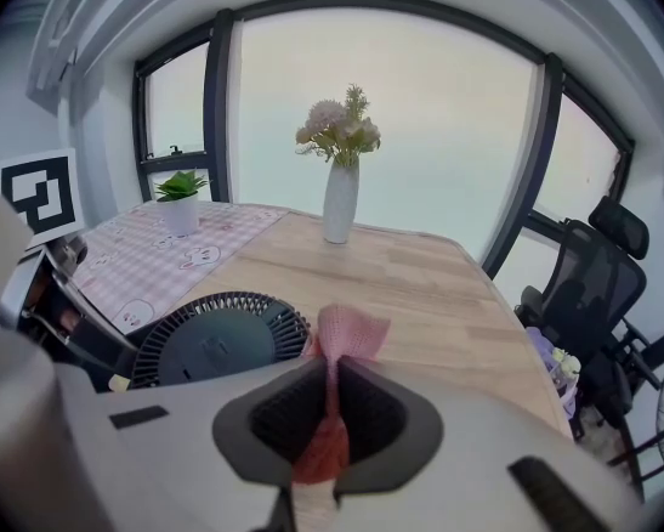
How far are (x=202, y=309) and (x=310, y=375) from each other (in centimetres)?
11.9

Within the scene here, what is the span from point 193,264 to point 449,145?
1.068 metres

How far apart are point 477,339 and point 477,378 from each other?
0.235 feet

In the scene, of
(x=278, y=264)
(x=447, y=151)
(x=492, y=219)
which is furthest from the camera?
(x=492, y=219)

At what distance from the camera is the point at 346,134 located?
279 millimetres

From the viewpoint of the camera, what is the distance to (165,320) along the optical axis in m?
0.118

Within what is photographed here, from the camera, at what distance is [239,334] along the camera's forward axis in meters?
0.116

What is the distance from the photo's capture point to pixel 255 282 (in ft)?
0.960

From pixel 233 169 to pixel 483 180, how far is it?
4.624 ft

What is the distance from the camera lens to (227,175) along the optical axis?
98.1cm

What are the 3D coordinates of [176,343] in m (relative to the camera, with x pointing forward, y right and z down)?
(0.100, -0.109, 0.054)

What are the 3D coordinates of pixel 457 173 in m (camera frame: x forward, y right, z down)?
(0.741, 0.611, -0.457)

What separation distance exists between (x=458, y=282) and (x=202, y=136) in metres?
1.491

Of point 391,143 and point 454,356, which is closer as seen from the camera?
point 454,356

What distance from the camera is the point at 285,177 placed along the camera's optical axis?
0.968 meters

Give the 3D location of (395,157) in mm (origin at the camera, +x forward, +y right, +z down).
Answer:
(785, 304, -525)

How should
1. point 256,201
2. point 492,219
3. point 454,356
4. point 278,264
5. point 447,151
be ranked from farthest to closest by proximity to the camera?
point 256,201
point 492,219
point 447,151
point 278,264
point 454,356

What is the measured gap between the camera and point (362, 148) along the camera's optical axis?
29.3cm

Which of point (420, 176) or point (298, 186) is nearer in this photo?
point (420, 176)

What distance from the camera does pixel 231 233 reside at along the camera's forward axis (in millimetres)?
427

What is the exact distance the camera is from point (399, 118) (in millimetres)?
682

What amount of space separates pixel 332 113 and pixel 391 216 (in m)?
0.762

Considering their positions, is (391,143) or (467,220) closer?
(391,143)
